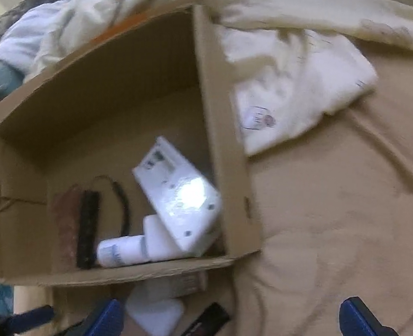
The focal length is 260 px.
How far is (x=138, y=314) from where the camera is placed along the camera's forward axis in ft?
0.637

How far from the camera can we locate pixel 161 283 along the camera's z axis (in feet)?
0.601

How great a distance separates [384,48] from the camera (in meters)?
0.234

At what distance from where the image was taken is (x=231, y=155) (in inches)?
6.33

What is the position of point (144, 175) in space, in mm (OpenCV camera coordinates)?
(-58, 5, 236)

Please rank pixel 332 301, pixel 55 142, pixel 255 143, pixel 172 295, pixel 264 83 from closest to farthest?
1. pixel 332 301
2. pixel 172 295
3. pixel 255 143
4. pixel 264 83
5. pixel 55 142

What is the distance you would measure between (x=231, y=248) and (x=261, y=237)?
86 mm

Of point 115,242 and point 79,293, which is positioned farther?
point 79,293

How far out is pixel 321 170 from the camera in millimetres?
209

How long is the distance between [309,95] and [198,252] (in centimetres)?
16.8

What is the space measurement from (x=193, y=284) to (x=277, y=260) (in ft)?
0.222

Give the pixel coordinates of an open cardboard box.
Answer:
[227, 144]

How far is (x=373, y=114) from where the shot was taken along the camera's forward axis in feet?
0.688

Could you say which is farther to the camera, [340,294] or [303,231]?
[303,231]

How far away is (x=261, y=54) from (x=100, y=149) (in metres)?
0.212

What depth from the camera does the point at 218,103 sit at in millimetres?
160

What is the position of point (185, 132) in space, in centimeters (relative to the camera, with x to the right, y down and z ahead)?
(-2.1, -3.5, 25.8)

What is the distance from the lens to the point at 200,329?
17.0cm
